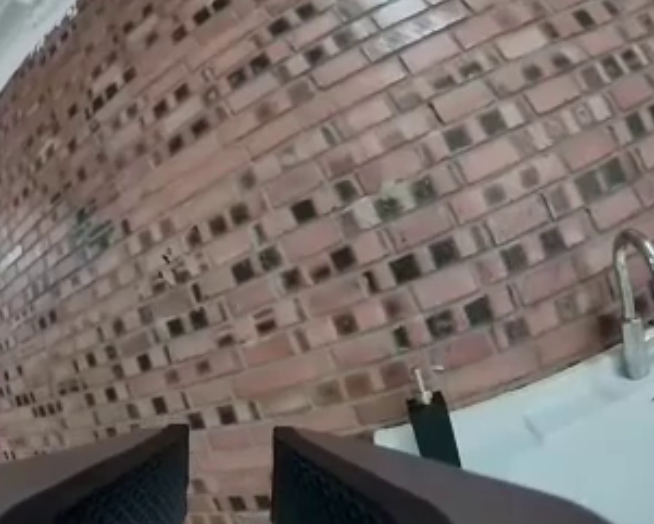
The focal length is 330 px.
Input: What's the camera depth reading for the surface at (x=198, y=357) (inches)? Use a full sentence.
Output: Looking through the camera, the surface at (x=198, y=357) is about 28.0 inches away.
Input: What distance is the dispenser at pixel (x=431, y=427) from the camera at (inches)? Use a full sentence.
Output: From the look of it, the dispenser at pixel (x=431, y=427) is 19.9 inches from the camera.
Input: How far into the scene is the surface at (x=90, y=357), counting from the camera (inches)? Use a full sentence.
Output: From the lens, the surface at (x=90, y=357) is about 30.6 inches away.
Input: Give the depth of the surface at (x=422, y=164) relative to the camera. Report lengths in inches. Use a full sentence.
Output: The surface at (x=422, y=164) appears at a camera distance of 24.8 inches.
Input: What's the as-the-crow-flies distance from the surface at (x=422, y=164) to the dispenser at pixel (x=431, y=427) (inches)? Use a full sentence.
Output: From the surface at (x=422, y=164) to the dispenser at pixel (x=431, y=427) it is 18.1 inches.
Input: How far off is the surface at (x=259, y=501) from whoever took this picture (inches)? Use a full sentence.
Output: The surface at (x=259, y=501) appears at a camera distance of 26.8 inches.
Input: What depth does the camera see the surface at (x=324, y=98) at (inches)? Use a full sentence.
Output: The photo places the surface at (x=324, y=98) at a depth of 26.1 inches.
